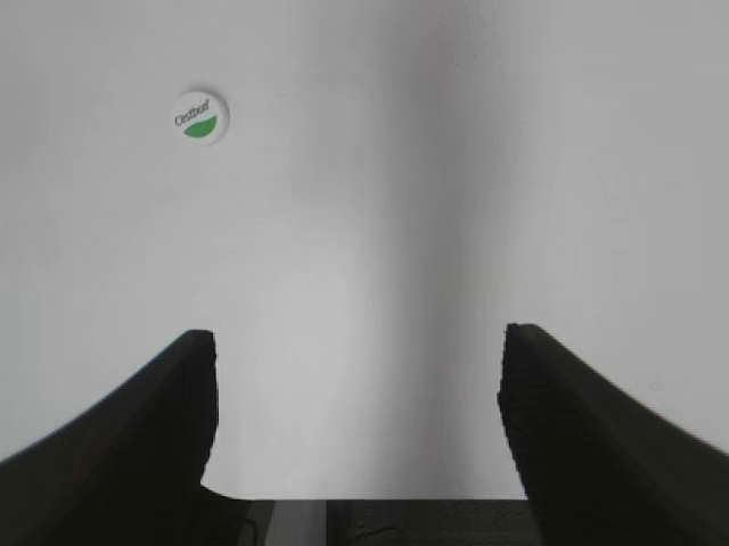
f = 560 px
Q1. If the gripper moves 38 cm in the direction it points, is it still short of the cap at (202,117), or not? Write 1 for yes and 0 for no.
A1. 0

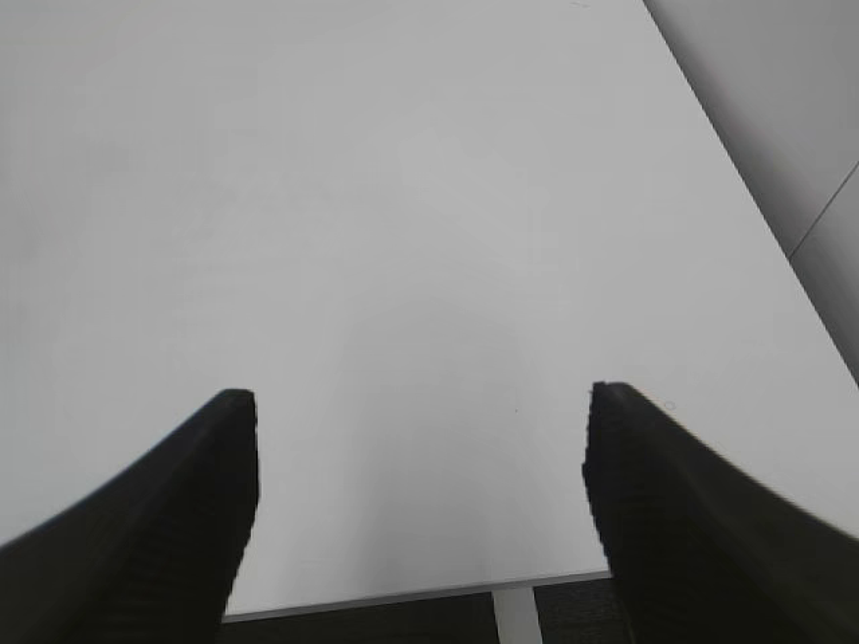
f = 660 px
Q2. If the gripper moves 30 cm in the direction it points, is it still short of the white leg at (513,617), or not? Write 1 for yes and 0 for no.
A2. 0

